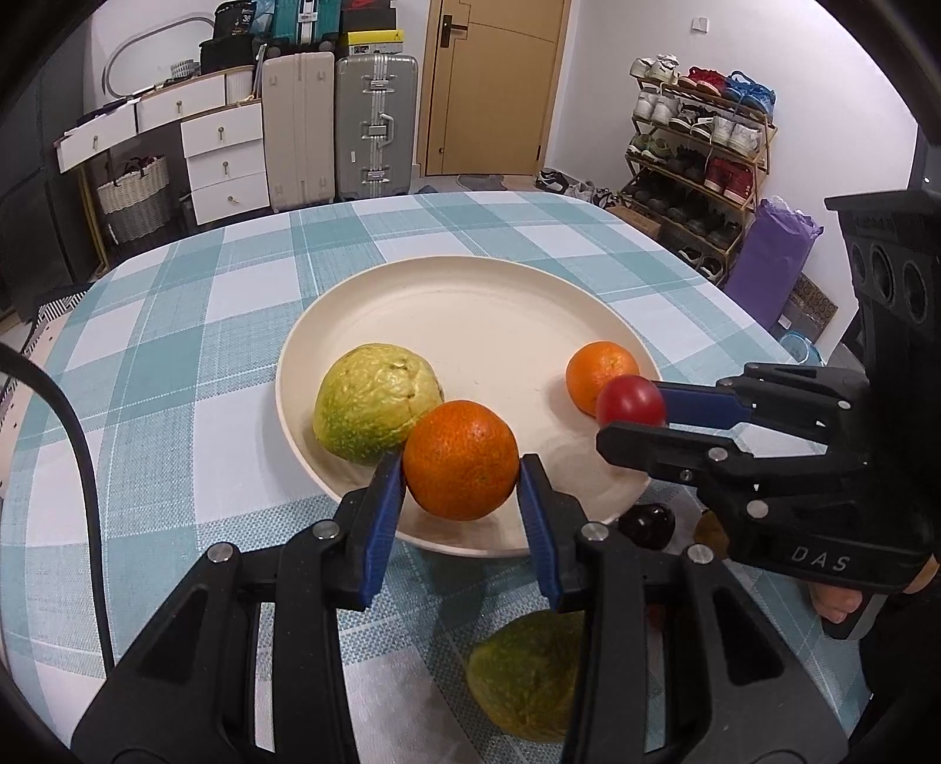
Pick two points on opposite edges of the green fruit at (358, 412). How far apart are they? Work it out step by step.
Actual span ≈ 5.0 cm
Edges: (325, 447), (415, 354)
Apparent span = √((415 - 325)² + (447 - 354)²) = 129 px
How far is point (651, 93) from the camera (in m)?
1.101
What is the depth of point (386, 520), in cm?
8.9
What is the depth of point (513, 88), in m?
1.729
